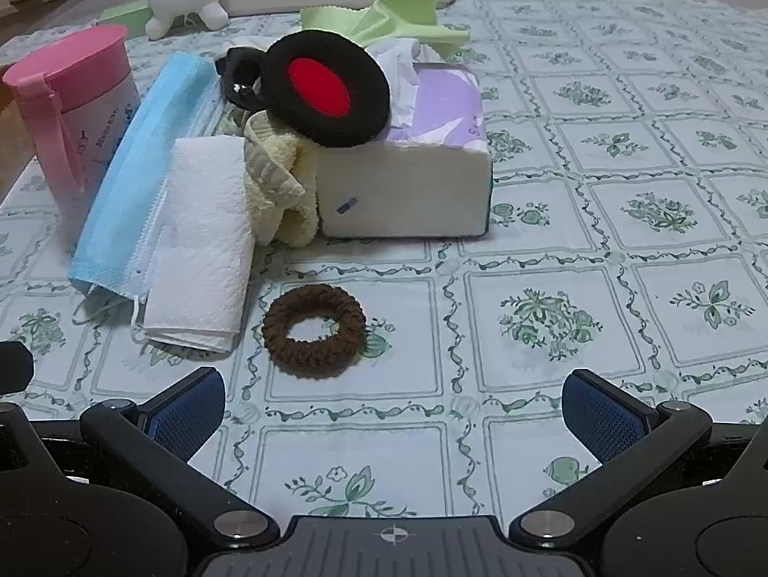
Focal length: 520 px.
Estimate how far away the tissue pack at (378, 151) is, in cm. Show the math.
Real span: about 9.6 cm
Edges: (307, 153), (488, 150)
Span in pixels = sqrt((488 - 307)^2 + (153 - 150)^2) = 181 px
Depth = focal length * real span / span in pixels = 520 * 9.6 / 181 = 27.6 cm
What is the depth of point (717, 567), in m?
0.046
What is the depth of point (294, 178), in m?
0.270
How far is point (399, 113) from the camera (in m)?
0.284
